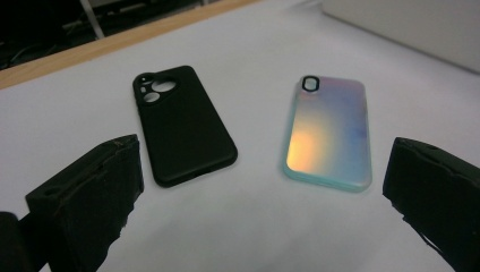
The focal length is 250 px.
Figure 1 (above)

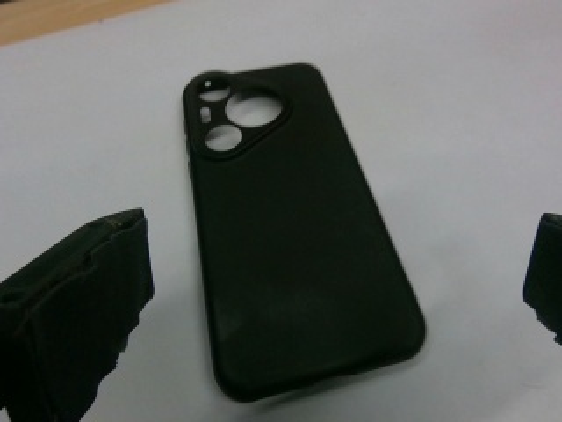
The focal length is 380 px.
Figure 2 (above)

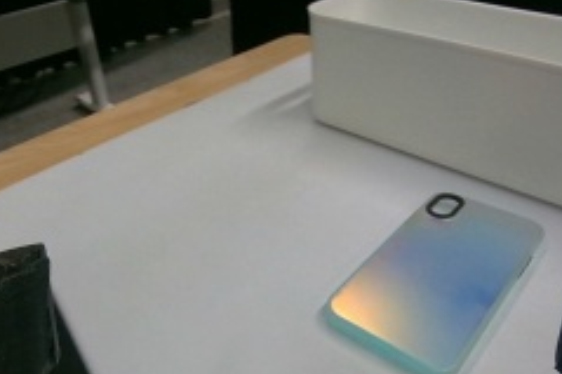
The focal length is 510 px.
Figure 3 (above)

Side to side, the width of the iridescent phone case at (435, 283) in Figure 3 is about 76 mm.
